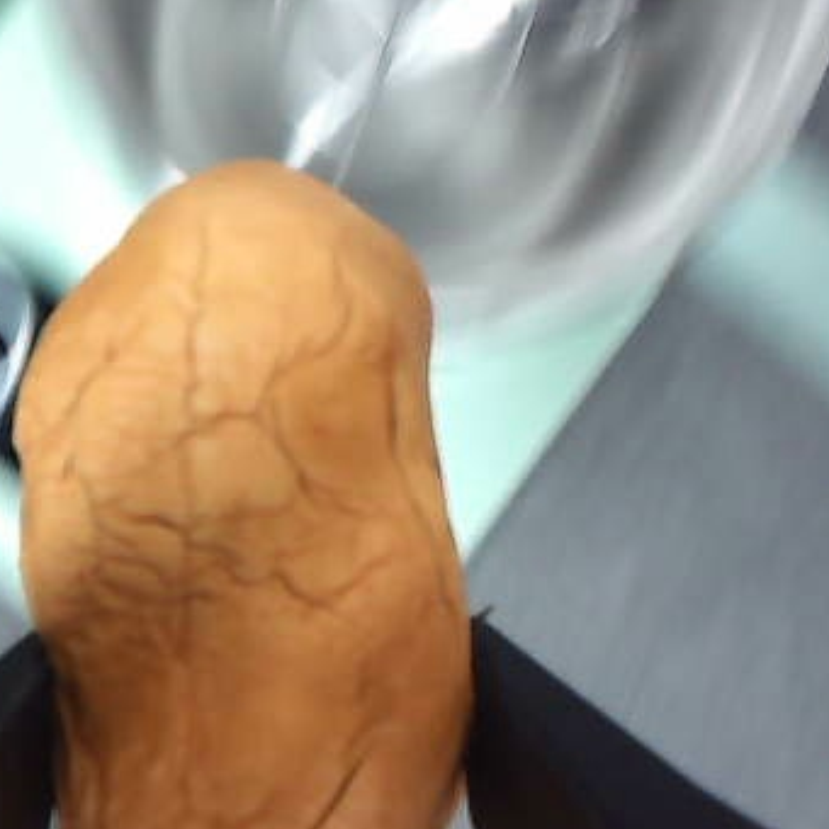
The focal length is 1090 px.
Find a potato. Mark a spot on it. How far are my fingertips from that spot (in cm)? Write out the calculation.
Where the fingertips would meet: pixel (264, 661), depth ≈ 12.3 cm
Potato: pixel (251, 548), depth ≈ 10.6 cm
Forward = object depth − fingertip depth = 10.6 − 12.3 = -1.7 cm
Right of the fingertips ≈ -0.1 cm
Down from the fingertips ≈ -1.5 cm
Distance = √(forward² + right² + down²) = √((-1.7)² + (-0.1)² + (-1.5)²) = 2.3 cm
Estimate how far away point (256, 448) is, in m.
0.107
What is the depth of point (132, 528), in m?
0.108
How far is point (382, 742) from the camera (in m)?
0.104
